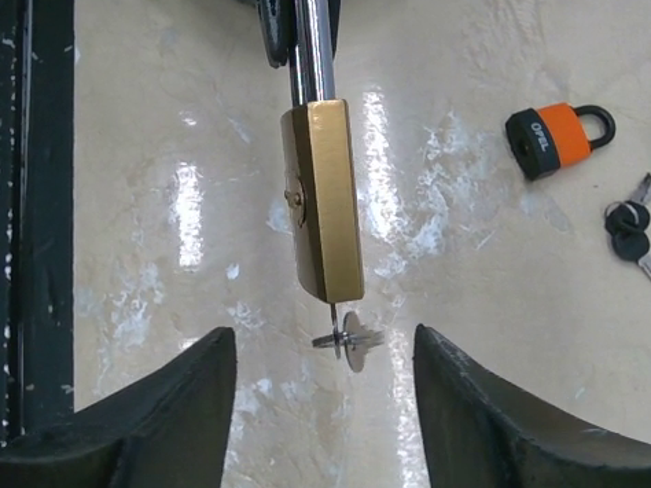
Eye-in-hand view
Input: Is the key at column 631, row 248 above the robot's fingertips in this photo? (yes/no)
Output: Yes
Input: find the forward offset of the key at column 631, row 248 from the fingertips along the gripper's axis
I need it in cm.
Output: 15.6 cm
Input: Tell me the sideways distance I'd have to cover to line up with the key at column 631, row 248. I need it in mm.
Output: 199 mm to the right
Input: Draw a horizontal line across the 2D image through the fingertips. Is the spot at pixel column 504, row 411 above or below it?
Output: Below
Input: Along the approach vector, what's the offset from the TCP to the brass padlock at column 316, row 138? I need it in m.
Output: 0.017 m
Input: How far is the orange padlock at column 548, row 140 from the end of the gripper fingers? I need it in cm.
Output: 26.9 cm
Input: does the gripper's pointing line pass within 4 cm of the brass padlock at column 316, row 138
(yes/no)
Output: No
